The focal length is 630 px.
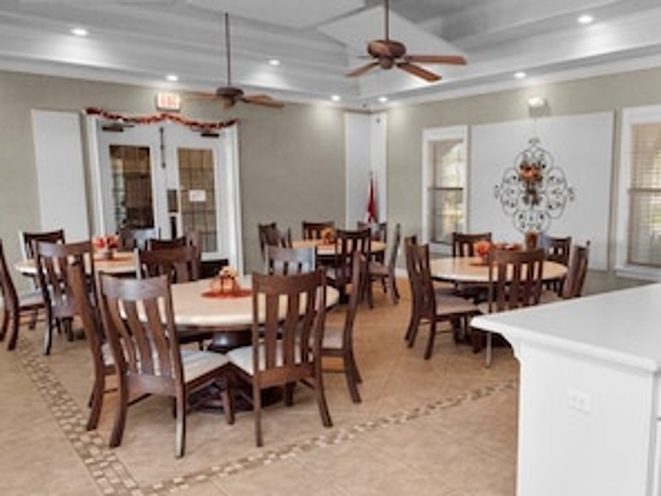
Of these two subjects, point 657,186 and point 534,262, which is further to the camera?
point 657,186

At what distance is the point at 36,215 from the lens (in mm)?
7715

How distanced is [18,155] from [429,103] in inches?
189

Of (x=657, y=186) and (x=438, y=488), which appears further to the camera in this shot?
(x=657, y=186)

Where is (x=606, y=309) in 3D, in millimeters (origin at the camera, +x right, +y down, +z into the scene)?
(1217, 269, 2556)

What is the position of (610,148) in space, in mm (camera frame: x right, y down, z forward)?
(2937, -1043, 6145)

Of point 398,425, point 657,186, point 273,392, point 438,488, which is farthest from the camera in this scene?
point 657,186

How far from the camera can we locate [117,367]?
349cm

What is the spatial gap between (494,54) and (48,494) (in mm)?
5868

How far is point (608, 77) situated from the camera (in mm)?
6196

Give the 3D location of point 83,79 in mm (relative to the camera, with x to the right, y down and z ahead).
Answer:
(-2623, -1851, 7869)

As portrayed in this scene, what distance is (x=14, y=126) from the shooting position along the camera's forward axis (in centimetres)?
759

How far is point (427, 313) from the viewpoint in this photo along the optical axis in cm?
489

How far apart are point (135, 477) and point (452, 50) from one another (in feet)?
17.0

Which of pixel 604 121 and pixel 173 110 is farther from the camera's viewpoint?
pixel 173 110

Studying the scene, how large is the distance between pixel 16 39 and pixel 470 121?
4.84 metres

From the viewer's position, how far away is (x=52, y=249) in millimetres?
5109

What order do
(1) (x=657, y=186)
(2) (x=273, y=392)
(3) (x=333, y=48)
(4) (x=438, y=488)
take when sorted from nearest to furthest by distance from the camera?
(4) (x=438, y=488) → (2) (x=273, y=392) → (1) (x=657, y=186) → (3) (x=333, y=48)

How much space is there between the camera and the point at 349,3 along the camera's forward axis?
5162 mm

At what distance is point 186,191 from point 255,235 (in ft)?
3.39

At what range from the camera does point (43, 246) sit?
17.0ft

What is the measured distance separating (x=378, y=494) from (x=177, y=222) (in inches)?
247

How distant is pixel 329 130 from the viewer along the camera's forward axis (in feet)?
30.7
